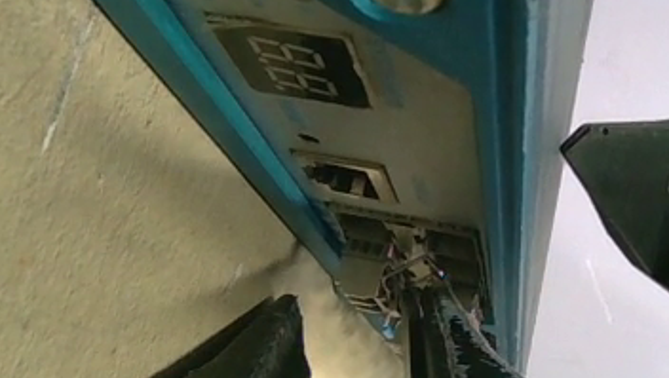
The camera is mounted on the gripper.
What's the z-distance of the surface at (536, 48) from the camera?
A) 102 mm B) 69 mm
B)

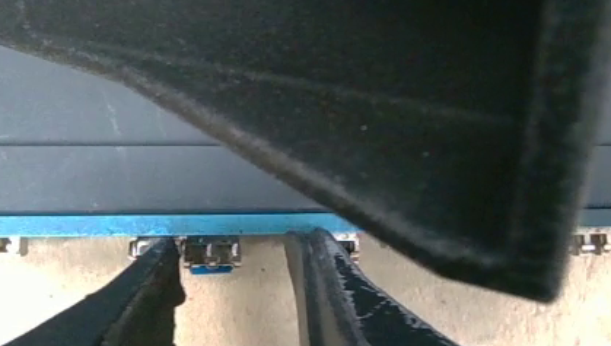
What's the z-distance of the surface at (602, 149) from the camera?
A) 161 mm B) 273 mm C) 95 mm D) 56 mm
A)

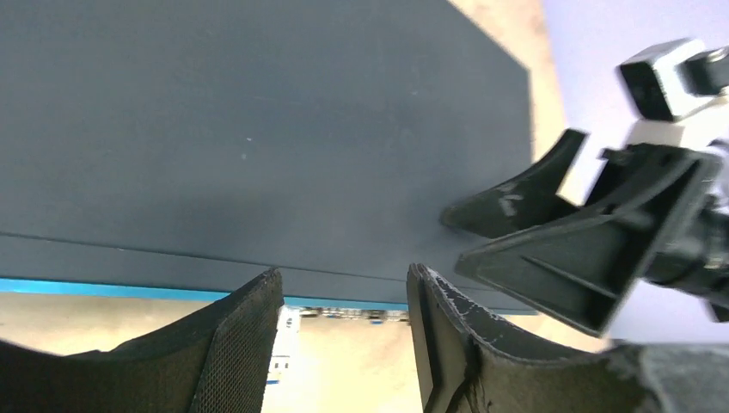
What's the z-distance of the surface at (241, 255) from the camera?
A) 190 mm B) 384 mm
A)

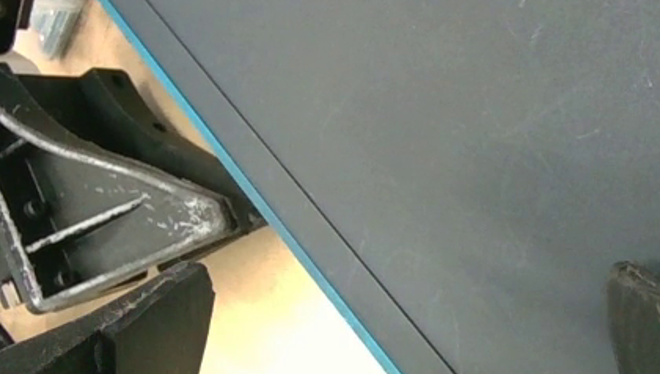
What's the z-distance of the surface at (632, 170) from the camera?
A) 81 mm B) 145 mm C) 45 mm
B)

